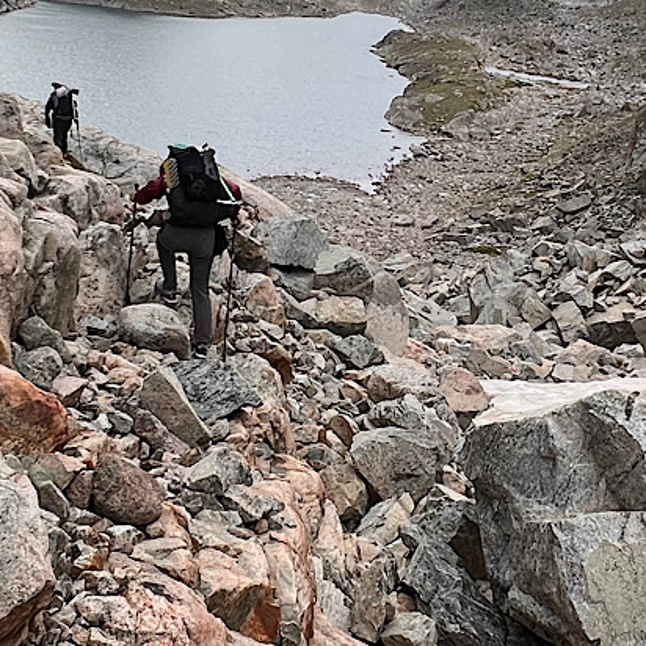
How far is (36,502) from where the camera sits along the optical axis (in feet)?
20.0

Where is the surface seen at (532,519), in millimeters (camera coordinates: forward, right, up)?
(9380, 2105, -2001)

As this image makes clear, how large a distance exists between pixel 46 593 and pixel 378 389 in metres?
9.09

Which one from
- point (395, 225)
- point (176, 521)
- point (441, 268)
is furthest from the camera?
point (395, 225)

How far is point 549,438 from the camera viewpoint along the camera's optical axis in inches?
385

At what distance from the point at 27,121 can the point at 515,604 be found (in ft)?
49.9

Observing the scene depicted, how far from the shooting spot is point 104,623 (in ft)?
19.5

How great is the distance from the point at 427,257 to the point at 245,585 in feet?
94.3

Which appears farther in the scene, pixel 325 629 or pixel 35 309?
pixel 35 309

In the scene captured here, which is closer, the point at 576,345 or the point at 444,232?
the point at 576,345

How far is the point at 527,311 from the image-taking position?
25.5m

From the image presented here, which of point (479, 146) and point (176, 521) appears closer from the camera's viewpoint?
point (176, 521)

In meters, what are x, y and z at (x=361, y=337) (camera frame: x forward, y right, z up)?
(16.32, 0.65, -0.21)

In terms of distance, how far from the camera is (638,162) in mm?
44517

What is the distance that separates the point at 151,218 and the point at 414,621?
6.84m

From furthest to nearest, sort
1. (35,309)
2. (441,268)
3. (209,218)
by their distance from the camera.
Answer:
(441,268)
(209,218)
(35,309)

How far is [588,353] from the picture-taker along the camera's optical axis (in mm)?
21483

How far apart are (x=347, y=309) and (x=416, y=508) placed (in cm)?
585

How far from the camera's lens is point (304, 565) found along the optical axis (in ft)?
27.5

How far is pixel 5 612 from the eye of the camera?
5360 mm

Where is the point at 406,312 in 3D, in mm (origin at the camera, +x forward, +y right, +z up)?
(22258, 2084, 401)

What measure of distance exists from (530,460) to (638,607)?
1.79 meters

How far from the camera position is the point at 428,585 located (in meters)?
10.4
